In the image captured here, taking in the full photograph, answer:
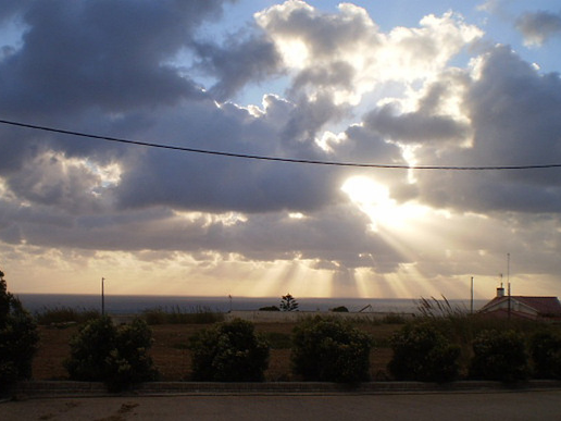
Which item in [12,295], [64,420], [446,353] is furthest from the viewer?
[446,353]

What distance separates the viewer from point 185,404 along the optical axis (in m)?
9.55

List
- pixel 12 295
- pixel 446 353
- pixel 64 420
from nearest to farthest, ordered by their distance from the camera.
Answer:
pixel 64 420
pixel 12 295
pixel 446 353

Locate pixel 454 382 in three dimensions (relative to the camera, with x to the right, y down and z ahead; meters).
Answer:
(3.46, 3.41, 12.04)

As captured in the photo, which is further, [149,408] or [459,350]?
[459,350]

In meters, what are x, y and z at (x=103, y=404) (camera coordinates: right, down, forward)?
(-2.74, 3.00, 9.29)

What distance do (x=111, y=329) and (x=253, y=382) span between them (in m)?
2.70

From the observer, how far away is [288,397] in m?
10.5

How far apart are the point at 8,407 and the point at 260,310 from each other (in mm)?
33564

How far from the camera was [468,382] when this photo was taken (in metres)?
12.1

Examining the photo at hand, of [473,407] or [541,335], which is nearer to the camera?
[473,407]

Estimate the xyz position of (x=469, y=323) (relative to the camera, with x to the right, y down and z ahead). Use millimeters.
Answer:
(5564, 3341, 17937)

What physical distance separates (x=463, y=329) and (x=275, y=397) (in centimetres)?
899

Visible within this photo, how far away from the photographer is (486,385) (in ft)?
40.3

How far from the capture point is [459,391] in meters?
11.9

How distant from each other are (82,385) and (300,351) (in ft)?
13.4

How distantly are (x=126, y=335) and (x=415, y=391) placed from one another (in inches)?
218

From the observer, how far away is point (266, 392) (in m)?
10.6

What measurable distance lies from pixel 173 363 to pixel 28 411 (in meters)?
5.33

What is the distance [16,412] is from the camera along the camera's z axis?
28.1 feet

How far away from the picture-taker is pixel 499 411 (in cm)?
1025

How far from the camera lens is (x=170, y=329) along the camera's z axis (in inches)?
958

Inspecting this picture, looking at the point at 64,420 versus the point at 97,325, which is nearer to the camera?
the point at 64,420
